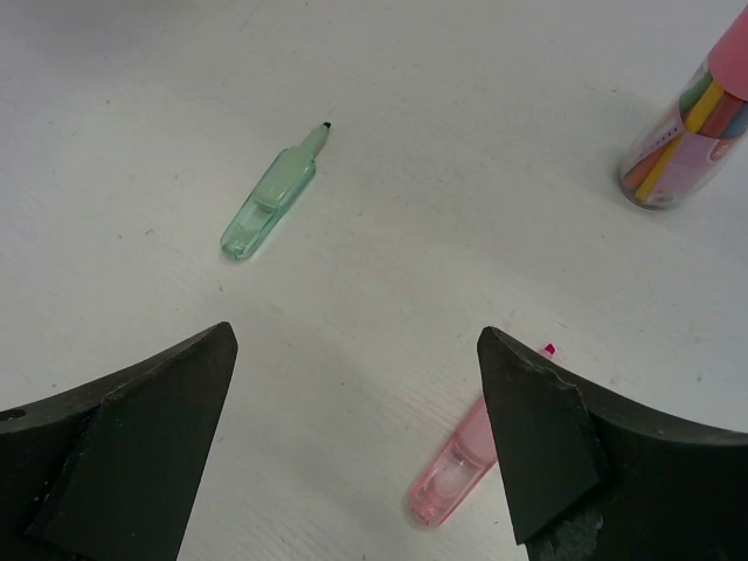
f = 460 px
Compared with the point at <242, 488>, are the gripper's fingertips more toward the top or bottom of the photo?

top

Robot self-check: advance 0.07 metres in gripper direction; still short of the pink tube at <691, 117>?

yes

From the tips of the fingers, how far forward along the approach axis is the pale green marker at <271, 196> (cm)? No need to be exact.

15 centimetres

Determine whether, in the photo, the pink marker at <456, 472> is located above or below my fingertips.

below

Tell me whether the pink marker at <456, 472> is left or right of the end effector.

right

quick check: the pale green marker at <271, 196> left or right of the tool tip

left

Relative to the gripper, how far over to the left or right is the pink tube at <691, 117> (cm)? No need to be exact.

right: 17 centimetres

